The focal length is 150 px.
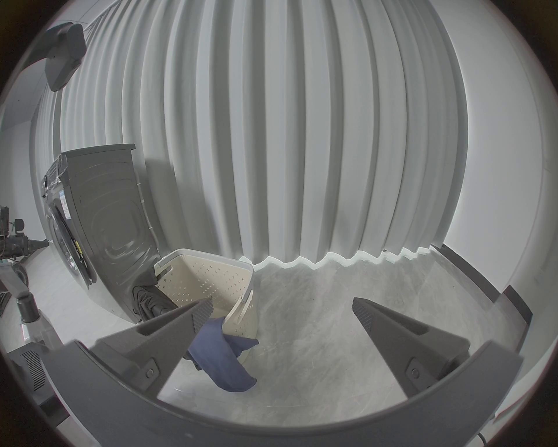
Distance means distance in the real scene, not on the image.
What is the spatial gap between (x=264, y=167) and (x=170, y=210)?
0.673 meters

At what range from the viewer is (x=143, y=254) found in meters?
0.625

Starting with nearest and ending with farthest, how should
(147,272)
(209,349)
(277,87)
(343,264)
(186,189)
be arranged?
(209,349) < (147,272) < (277,87) < (186,189) < (343,264)

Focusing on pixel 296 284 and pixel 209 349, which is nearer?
pixel 209 349

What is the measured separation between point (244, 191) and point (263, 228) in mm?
252

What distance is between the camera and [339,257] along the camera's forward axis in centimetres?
101.9

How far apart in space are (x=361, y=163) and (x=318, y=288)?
0.732 meters

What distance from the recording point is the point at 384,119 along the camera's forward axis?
0.648m

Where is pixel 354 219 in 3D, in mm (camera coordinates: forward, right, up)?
(864, 461, 20)

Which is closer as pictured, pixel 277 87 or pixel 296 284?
pixel 277 87

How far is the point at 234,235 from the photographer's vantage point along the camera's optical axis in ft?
3.058

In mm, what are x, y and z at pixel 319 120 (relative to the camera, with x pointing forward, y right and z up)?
(644, 198, 500)

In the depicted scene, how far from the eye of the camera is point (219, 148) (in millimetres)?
694

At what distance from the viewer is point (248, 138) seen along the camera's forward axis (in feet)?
2.187

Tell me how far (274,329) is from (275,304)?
0.463ft

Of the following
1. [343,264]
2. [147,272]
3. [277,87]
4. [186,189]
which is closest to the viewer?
[147,272]

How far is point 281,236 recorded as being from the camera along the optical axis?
2.989 ft

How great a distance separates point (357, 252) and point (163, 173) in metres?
1.415

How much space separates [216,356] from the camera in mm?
258

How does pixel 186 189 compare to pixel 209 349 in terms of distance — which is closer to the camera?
pixel 209 349

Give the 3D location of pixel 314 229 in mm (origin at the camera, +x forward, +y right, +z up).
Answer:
(890, 207, -41)

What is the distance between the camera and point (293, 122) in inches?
25.58

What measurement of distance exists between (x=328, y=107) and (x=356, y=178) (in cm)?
40.2
